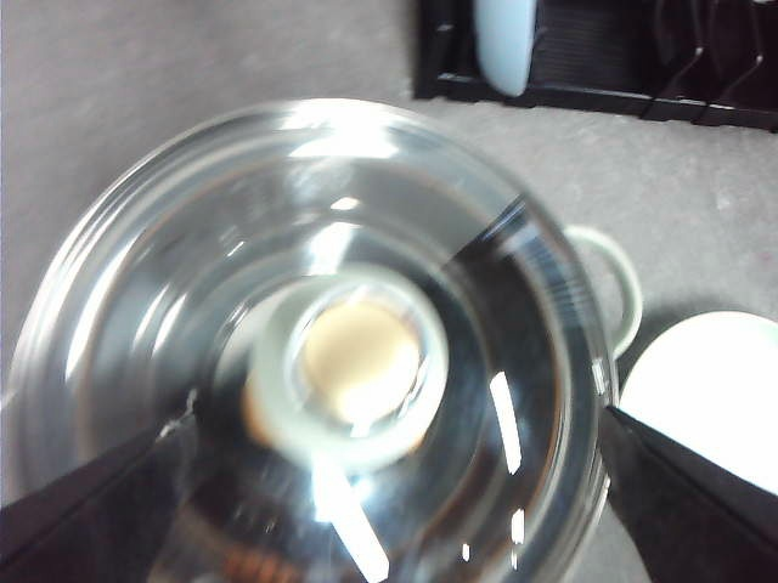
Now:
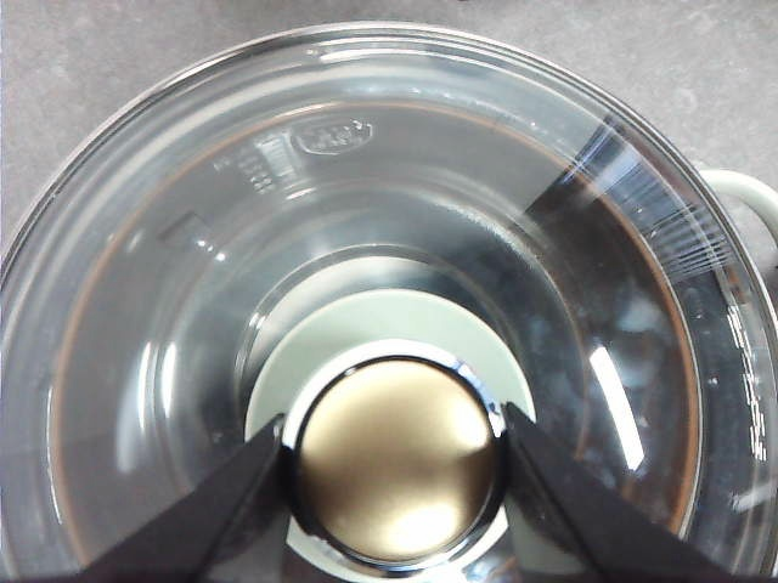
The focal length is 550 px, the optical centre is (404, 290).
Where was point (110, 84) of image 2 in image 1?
[127, 125]
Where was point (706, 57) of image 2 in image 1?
[590, 162]
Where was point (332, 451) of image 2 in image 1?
[326, 342]
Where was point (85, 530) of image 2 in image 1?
[102, 444]
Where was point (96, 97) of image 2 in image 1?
[114, 134]
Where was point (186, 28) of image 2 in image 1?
[197, 91]
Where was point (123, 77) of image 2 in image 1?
[139, 121]
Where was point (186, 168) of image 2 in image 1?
[216, 184]
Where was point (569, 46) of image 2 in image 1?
[491, 143]
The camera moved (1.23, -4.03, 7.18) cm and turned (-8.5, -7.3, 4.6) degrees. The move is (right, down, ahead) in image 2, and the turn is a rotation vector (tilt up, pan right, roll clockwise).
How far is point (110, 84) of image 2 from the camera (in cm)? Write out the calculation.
Match in image 1: (127, 125)
Lens distortion: small
With the camera's turn undone = (127, 125) rotated by (8.5, 7.3, -4.6) degrees = (183, 64)
Disparity in x = 183 - 110 = 73 px
Pixels from centre = 183 - 404 = -221 px
Depth = (focal length * move right - pixels from centre * move ahead) / disparity = (550 * 1.23 - (-221) * 7.18) / 73 = (676.5 - (-1586.78)) / 73 = 2263.28 / 73 = 31.0 cm
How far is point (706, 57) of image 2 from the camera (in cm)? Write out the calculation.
Match in image 1: (590, 162)
Lens distortion: small
With the camera's turn undone = (590, 162) rotated by (8.5, 7.3, -4.6) degrees = (668, 43)
Disparity in x = 668 - 706 = -38 px
Pixels from centre = 668 - 404 = 264 px
Depth = (focal length * move right - pixels from centre * move ahead) / disparity = (550 * 1.23 - 264 * 7.18) / (-38) = (676.5 - 1895.52) / (-38) = -1219.02 / (-38) = 32.1 cm
